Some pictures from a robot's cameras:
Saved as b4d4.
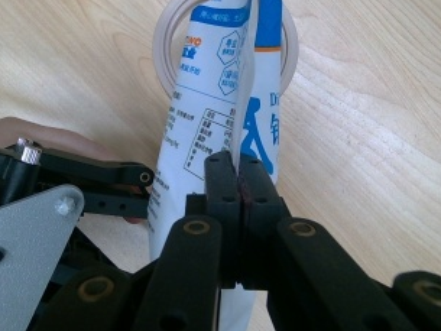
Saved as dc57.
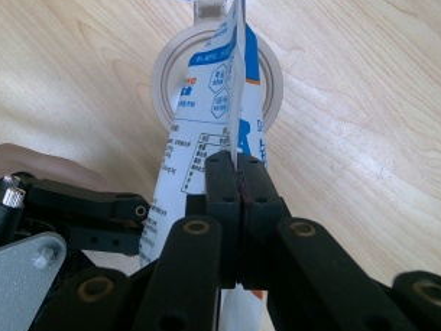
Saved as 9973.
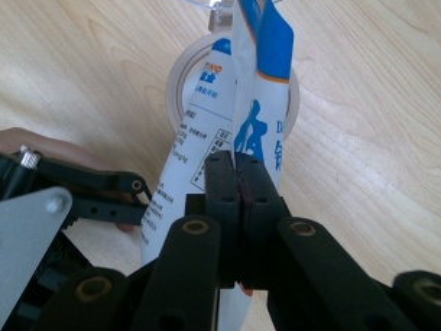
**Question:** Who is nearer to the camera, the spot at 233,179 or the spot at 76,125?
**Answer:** spot at 233,179

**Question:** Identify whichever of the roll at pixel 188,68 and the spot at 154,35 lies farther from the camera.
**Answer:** spot at 154,35

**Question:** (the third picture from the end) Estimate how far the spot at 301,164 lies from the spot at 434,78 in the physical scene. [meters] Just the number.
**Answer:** 0.131

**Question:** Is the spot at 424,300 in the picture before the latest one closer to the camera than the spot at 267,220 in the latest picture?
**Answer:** Yes

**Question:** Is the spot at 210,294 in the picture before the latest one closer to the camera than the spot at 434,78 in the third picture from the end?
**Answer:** Yes

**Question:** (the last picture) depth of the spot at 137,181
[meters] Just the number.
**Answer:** 0.171

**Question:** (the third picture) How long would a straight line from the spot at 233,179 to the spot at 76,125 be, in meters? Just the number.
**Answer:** 0.219

